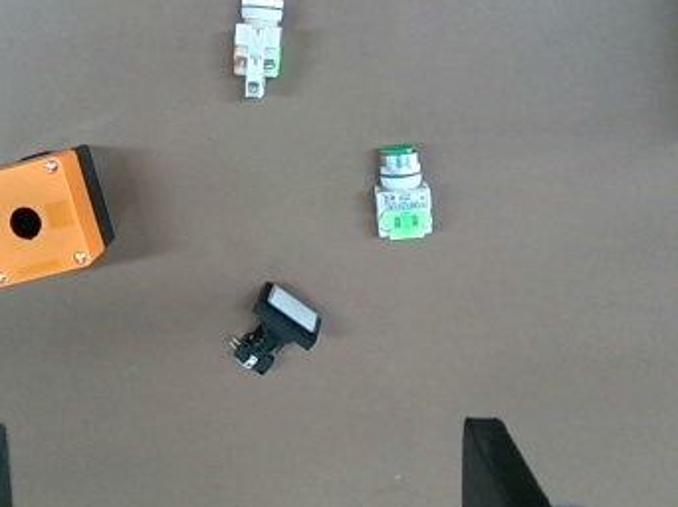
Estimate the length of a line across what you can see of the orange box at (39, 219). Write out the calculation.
True size ≈ 7.8 cm
Endpoints: (22, 161), (56, 273)
Size in pixels = √((56 - 22)² + (273 - 161)²) = 117 px
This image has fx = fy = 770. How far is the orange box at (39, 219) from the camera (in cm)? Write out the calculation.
Depth = focal length × true size / size in pixels = 770 × 7.8 / 117 = 51.3 cm
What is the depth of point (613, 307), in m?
0.566
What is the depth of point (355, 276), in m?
0.570
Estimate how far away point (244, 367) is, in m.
0.583
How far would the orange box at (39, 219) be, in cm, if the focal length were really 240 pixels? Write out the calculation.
Depth = focal length × true size / size in pixels = 240 × 7.8 / 117 = 16.0 cm
